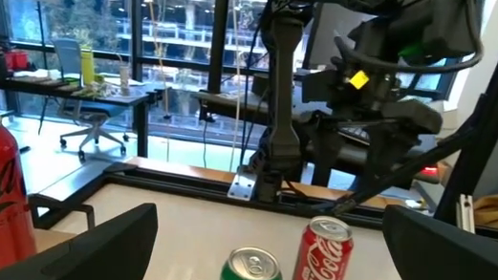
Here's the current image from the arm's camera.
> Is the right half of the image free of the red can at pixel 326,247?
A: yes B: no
B
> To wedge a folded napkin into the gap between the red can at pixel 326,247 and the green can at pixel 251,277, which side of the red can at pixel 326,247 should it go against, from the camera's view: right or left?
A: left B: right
A
